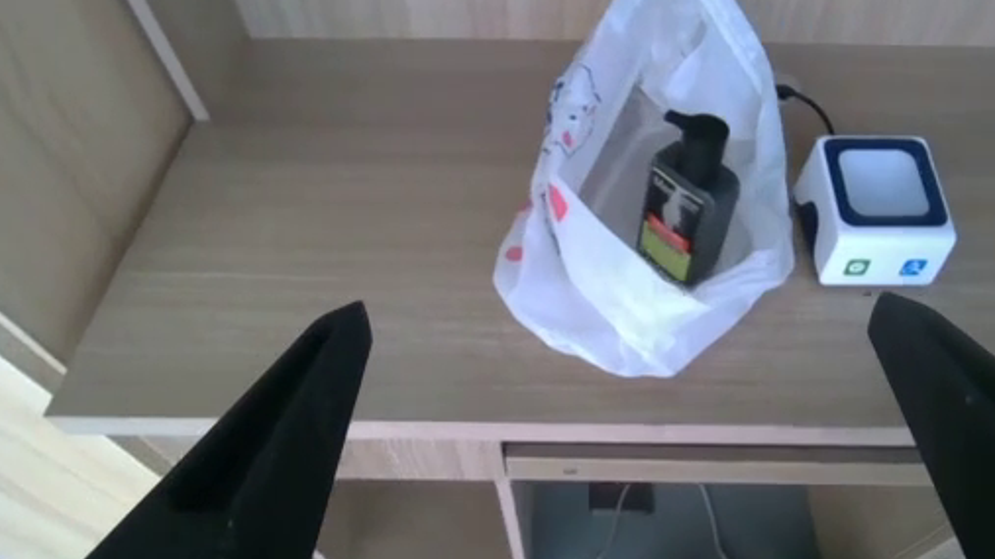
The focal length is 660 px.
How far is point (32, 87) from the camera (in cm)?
46.1
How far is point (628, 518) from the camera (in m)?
1.106
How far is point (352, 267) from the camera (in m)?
0.525
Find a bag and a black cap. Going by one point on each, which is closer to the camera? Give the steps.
Bag: at (672, 57), depth ~ 56.8 cm
Black cap: at (703, 128), depth ~ 42.1 cm
Depths: 42.1 < 56.8
Closer to the camera: black cap
